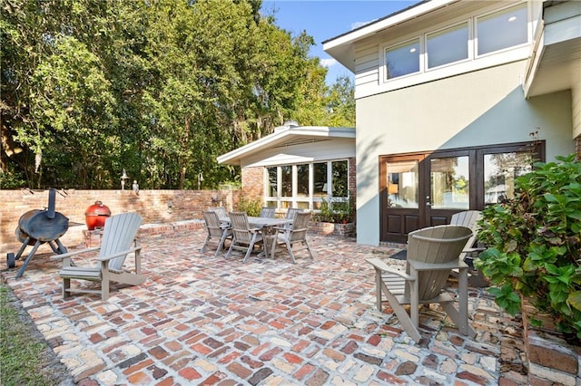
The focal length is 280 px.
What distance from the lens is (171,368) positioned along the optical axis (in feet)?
7.38

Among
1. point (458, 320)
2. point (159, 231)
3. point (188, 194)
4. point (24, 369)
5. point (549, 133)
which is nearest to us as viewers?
point (24, 369)

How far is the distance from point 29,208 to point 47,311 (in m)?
5.52

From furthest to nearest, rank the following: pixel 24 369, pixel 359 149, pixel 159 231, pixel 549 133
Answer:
pixel 159 231, pixel 359 149, pixel 549 133, pixel 24 369

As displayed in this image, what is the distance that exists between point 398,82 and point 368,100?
82cm

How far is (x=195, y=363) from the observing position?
7.58 feet

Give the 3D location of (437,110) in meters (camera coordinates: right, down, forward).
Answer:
(3.19, -1.79, 6.14)

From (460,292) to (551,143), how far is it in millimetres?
4141

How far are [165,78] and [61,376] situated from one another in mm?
12494

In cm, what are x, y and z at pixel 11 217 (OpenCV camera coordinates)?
(-689, 62, 695)

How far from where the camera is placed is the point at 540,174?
83.9 inches

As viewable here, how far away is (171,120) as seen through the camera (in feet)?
39.5

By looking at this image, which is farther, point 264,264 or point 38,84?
point 38,84

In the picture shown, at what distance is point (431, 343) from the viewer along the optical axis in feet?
8.50

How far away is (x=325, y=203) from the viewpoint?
9297 millimetres

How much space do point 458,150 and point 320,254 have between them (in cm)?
368

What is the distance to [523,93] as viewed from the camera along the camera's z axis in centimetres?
518

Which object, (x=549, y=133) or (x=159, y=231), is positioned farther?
(x=159, y=231)

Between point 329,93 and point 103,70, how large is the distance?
1735 centimetres

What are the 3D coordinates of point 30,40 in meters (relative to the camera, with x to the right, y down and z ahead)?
(-7.50, -4.41, 8.13)

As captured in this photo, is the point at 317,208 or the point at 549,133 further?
the point at 317,208

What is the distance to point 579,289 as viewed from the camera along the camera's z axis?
1.71 m

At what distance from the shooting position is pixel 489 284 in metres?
4.19
